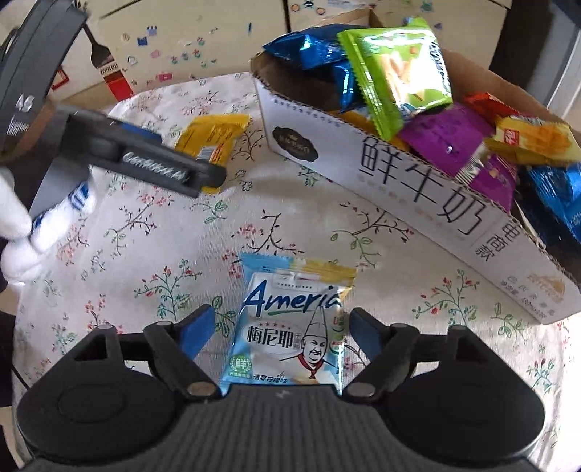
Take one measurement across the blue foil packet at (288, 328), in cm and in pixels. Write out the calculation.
True size: about 5.5 cm
Endpoints: (237, 322), (345, 335)
Apparent size = sqrt((345 - 237)^2 + (335 - 322)^2) = 109 px
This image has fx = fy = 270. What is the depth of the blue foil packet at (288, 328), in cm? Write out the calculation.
Depth = focal length * true size / apparent size = 270 * 5.5 / 109 = 13.6 cm
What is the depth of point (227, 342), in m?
0.162
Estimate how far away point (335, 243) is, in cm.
18.0
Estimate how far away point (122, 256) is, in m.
0.199
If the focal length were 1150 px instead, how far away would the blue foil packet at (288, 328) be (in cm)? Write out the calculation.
Depth = focal length * true size / apparent size = 1150 * 5.5 / 109 = 58.0 cm
